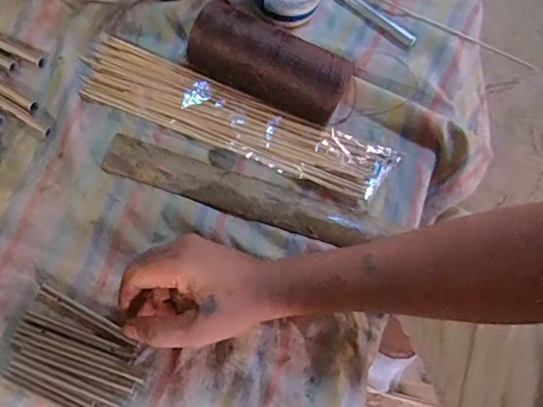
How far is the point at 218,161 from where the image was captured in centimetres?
48.4

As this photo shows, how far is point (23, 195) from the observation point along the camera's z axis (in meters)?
0.451

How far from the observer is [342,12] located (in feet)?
1.809

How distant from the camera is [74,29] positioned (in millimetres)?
514

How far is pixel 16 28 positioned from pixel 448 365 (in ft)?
1.786

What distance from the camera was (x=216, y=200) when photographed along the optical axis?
0.472 m

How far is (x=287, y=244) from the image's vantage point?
0.463m

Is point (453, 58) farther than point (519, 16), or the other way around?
point (519, 16)

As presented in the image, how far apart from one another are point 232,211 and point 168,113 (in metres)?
0.116

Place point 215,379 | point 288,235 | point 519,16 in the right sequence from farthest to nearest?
point 519,16 → point 288,235 → point 215,379

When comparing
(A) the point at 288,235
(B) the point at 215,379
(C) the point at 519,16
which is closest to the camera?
(B) the point at 215,379

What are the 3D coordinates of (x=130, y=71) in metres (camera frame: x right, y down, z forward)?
(-0.141, -0.132, 0.504)

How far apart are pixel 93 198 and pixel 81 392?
0.164m

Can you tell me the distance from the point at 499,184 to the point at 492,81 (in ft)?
0.658

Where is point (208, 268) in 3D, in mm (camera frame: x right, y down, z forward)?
(-48, 49, 389)

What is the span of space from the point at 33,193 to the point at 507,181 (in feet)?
2.805

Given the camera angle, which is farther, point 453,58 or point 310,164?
point 453,58

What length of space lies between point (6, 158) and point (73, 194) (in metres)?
0.079

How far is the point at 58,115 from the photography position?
48.5cm

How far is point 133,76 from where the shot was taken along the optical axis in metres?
0.503

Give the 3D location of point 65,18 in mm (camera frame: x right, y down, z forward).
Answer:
(-212, -190, 516)

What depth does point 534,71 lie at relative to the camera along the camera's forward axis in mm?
1004
